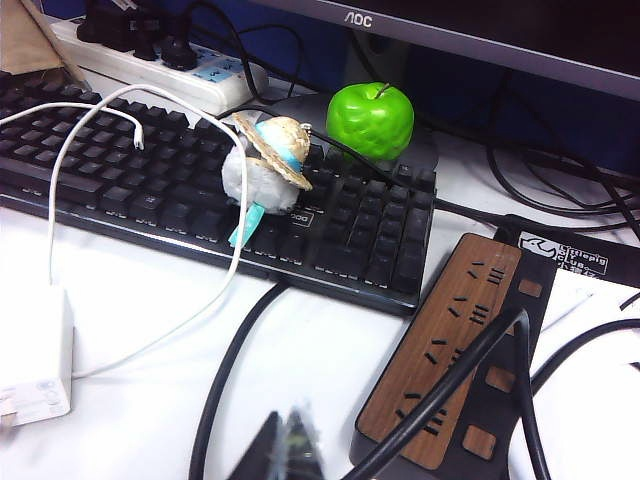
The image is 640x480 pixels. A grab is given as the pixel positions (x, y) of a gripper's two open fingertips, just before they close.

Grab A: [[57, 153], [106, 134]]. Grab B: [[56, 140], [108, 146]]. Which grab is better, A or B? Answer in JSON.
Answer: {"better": "B", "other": "slips"}

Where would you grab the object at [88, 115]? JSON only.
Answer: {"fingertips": [[64, 128], [116, 139]]}

